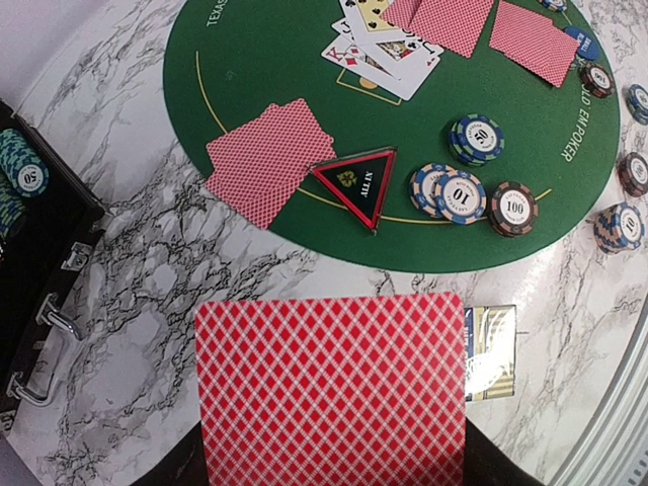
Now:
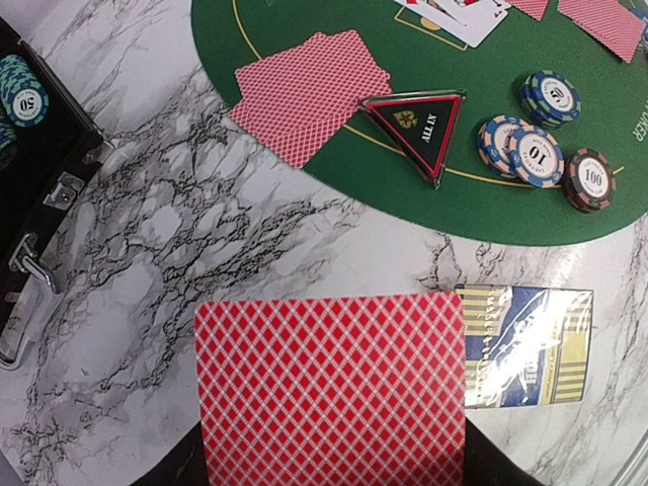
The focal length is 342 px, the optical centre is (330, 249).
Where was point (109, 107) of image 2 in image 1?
[104, 179]
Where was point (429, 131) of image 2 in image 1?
[367, 187]
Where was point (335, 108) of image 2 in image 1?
[290, 174]
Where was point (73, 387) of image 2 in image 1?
[100, 414]
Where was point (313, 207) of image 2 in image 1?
[278, 258]
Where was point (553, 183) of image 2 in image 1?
[476, 218]
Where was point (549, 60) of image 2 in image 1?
[478, 99]
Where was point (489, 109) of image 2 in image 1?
[420, 159]
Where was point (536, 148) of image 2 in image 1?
[459, 190]
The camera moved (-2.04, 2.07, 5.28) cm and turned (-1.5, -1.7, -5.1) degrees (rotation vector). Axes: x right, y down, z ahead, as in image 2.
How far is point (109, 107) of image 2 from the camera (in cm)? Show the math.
Same point in image 1: (104, 179)
Lens distortion: too large to triangulate
Depth: about 21.0 cm
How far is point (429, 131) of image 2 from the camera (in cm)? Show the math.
Same point in image 1: (367, 187)
Lens distortion: too large to triangulate
Depth: about 18.5 cm
